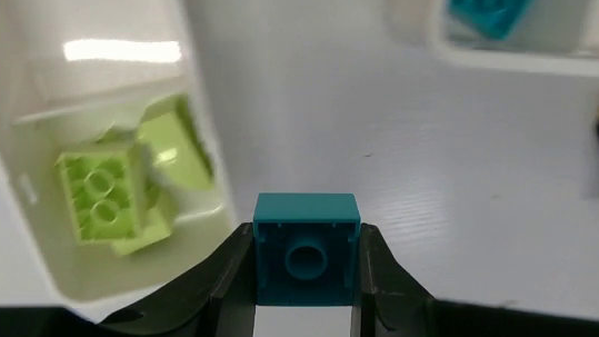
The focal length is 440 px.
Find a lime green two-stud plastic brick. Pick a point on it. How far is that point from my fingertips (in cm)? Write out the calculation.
Where the fingertips would meet: at (294, 236), depth: about 14.9 cm
Lime green two-stud plastic brick: at (101, 175), depth: about 21.4 cm
Ahead = object depth - fingertip depth = 21.4 - 14.9 = 6.5 cm
Right of the fingertips: about -9.8 cm
Down from the fingertips: about -2.3 cm
Distance = sqrt(ahead^2 + right^2 + down^2) = sqrt(6.5^2 + (-9.8)^2 + (-2.3)^2) = 12.0 cm
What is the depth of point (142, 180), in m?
0.234
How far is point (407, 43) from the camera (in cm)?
26.1
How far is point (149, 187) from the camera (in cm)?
24.5
